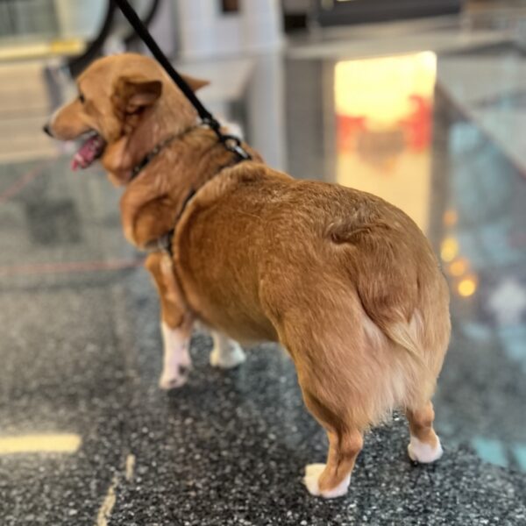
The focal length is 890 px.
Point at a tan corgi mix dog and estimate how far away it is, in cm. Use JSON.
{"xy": [270, 261], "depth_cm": 104.1}
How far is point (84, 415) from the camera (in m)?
1.368
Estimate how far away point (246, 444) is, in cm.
127.3
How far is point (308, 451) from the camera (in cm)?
124.0
